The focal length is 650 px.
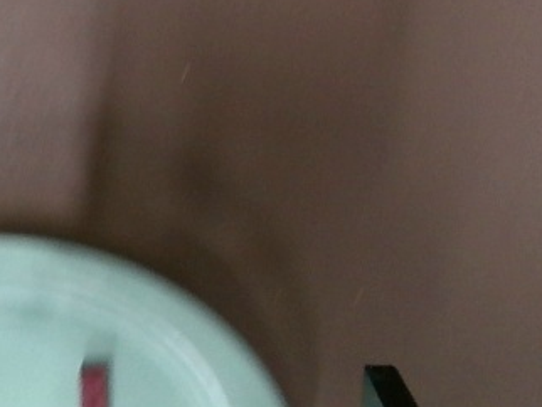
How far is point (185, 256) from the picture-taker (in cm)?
21.3

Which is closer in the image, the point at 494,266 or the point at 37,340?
the point at 37,340

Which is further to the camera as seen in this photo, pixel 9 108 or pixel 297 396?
pixel 297 396

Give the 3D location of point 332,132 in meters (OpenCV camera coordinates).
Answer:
(0.020, -0.024, 0.215)

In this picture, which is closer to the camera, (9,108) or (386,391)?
(386,391)

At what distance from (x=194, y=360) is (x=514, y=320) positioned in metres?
0.121

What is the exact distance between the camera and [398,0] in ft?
0.687

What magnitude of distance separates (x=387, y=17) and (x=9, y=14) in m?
0.118

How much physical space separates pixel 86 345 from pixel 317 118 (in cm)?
10.2

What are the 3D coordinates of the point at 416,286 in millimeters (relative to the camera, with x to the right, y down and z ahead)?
(50, 28, 237)

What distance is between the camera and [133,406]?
214 mm

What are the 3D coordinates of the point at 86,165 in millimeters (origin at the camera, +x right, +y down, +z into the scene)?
(-57, -12, 198)

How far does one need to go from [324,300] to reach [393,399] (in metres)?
0.091

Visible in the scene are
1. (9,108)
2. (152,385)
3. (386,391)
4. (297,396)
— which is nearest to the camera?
(386,391)

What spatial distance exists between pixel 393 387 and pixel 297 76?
0.103 m

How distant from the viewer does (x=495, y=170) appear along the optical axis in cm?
23.4

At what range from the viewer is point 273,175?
21.4 centimetres

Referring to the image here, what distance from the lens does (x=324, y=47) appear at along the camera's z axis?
8.16 inches

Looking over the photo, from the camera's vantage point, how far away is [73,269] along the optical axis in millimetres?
181

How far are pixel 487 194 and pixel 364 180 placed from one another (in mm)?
46

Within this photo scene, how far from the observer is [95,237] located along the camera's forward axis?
20.4 cm

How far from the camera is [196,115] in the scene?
0.664 ft

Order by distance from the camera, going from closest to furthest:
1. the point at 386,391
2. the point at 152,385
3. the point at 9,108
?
the point at 386,391
the point at 9,108
the point at 152,385
